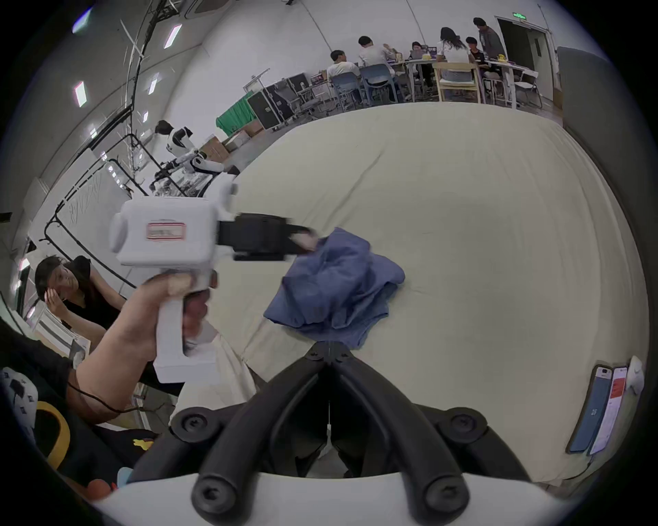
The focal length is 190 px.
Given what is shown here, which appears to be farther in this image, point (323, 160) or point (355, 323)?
point (323, 160)

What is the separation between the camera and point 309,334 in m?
0.327

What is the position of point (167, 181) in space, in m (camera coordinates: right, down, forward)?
(-3.734, -1.906, 3.236)

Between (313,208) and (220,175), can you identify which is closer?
(313,208)

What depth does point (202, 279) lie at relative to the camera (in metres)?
0.181

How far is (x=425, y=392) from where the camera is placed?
8.14 inches

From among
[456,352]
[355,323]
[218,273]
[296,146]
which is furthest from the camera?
[296,146]

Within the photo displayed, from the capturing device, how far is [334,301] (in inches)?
11.90

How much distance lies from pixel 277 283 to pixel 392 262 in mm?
259

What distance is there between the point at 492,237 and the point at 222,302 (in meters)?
0.657

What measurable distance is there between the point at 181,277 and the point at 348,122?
1.188 metres

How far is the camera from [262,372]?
1.078ft

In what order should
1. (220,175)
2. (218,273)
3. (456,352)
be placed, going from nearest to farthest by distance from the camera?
1. (456,352)
2. (218,273)
3. (220,175)

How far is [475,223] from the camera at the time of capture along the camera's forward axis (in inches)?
12.16

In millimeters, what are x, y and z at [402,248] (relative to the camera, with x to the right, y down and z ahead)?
(140, -28, 350)

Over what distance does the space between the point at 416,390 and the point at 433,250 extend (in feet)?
0.776

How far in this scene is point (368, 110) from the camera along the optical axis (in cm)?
101.9

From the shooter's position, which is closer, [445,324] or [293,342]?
[445,324]

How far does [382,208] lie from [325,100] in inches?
247.58

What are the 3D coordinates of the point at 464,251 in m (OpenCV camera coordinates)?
(0.241, -0.021, 0.291)

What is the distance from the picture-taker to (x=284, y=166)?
87.1 centimetres

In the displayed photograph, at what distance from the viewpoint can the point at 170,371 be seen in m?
0.148

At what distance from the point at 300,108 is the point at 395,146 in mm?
3672
